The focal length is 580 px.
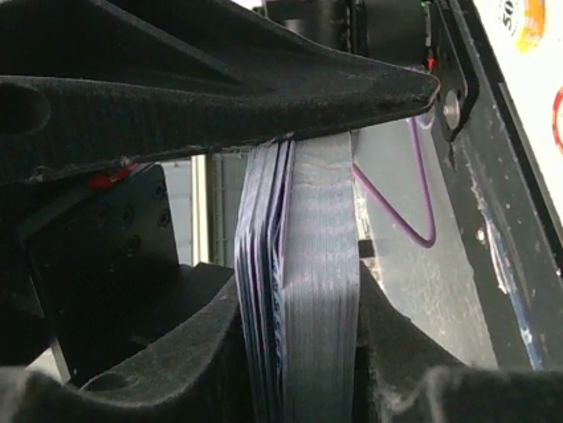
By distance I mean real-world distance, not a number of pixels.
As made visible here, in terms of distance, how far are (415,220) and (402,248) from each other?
0.09 metres

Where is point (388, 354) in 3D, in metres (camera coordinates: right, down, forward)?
(0.016, 0.021, 0.083)

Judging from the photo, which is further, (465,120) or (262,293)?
(465,120)

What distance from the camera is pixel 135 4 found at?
13.0cm

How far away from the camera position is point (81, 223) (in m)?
0.13

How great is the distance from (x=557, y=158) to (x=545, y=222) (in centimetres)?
4.8

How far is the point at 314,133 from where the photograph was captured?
0.11m

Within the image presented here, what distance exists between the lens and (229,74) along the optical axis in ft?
0.38

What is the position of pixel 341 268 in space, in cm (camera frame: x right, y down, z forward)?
(1.0, 0.9, 9.1)

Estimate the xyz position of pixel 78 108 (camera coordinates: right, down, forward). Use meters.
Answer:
(-0.034, -0.018, 0.100)

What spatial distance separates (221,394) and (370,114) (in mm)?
65

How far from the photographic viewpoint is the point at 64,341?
13.0 centimetres

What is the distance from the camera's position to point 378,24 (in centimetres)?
45.3

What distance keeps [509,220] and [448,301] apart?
0.17 meters

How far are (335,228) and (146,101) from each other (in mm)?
41

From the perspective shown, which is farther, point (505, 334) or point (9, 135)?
point (505, 334)

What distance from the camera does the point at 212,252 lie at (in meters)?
2.36

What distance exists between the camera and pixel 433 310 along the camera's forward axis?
58.4cm

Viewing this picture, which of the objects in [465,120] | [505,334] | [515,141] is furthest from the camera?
[465,120]

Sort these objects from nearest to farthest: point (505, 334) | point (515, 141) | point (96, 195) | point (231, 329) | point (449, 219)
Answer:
point (231, 329), point (96, 195), point (515, 141), point (505, 334), point (449, 219)

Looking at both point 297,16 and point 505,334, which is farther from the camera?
point 297,16

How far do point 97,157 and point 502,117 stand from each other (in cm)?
33.0

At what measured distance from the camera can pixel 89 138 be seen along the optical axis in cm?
10.1
